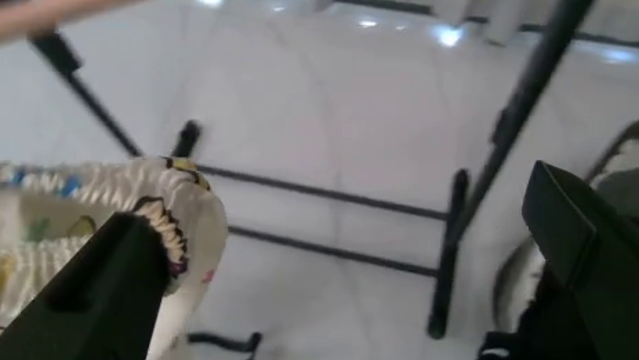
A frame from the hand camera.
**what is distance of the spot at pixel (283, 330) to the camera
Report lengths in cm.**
97.3

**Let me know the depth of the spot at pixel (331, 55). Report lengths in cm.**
132.1

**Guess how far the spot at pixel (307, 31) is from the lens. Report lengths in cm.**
137.2

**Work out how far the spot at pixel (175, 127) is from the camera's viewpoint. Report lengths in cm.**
124.4

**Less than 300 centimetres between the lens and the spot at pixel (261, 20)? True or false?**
true

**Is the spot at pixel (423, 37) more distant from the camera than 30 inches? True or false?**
true

